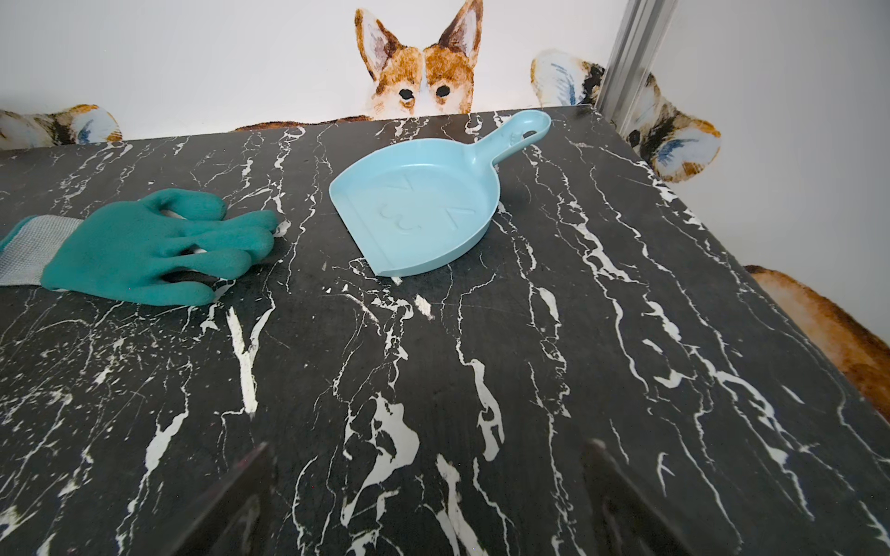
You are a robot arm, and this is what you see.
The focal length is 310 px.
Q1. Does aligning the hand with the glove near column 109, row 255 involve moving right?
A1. no

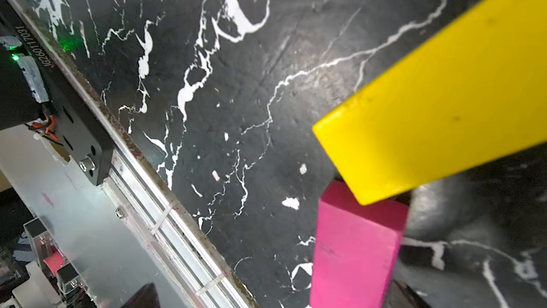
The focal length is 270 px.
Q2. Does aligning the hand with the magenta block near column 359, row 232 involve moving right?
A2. yes

